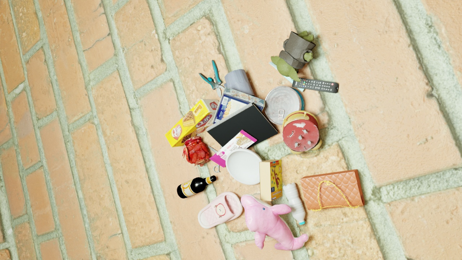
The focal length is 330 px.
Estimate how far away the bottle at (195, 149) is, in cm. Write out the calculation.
Opposite edges: (196, 136), (196, 165)
Real size ~ 11.2 cm
Size in the image = 165 - 136 = 29 px
Depth = focal length * real size / size in the image = 330 * 11.2 / 29 = 127.4 cm
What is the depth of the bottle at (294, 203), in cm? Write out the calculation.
Opposite edges: (288, 184), (302, 224)
Real size ~ 14.3 cm
Size in the image = sqrt((302 - 288)**2 + (224 - 184)**2) = 42 px
Depth = focal length * real size / size in the image = 330 * 14.3 / 42 = 112.4 cm
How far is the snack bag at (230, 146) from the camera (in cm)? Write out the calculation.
Opposite edges: (217, 164), (250, 134)
Real size ~ 15.9 cm
Size in the image = sqrt((250 - 217)**2 + (164 - 134)**2) = 45 px
Depth = focal length * real size / size in the image = 330 * 15.9 / 45 = 116.6 cm
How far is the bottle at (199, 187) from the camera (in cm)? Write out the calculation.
Opposite edges: (177, 194), (216, 176)
Real size ~ 16.6 cm
Size in the image = sqrt((216 - 177)**2 + (194 - 176)**2) = 43 px
Depth = focal length * real size / size in the image = 330 * 16.6 / 43 = 127.4 cm
